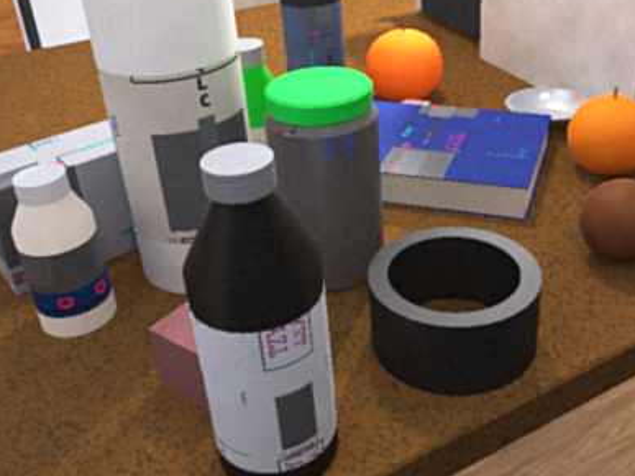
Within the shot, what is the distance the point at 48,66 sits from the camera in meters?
0.97

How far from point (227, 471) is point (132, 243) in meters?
0.24

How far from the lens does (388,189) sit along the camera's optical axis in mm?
589

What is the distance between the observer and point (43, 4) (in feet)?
5.75

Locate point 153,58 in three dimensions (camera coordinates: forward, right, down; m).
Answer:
(0.426, -0.094, -0.103)

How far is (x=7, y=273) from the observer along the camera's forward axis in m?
0.53

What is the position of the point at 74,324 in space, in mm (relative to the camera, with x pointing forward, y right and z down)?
(480, -152, 53)

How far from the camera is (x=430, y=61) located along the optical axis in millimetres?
729

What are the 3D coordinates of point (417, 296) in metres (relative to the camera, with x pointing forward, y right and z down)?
(0.476, 0.064, 0.037)

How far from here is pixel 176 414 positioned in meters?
0.42

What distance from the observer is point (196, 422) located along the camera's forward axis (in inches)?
16.21

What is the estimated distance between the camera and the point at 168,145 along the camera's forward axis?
0.45 meters

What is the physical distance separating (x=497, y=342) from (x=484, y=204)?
0.626 ft

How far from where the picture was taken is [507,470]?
1.35m

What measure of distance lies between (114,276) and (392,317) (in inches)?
9.05
